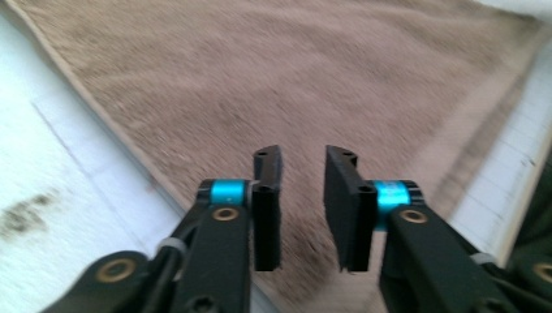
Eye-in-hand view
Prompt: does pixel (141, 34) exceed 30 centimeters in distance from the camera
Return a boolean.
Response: False

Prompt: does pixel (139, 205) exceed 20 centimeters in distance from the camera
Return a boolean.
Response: False

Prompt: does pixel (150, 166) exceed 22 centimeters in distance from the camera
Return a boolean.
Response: False

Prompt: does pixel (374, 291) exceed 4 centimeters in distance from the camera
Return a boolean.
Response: True

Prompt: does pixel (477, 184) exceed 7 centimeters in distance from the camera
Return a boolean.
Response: True

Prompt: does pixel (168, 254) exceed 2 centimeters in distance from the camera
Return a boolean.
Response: True

